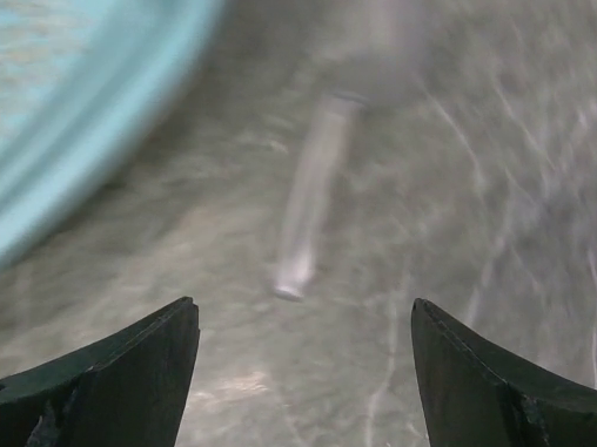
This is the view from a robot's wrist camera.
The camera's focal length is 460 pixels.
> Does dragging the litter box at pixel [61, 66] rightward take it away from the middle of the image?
No
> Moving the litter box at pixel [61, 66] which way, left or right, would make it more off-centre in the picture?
Left
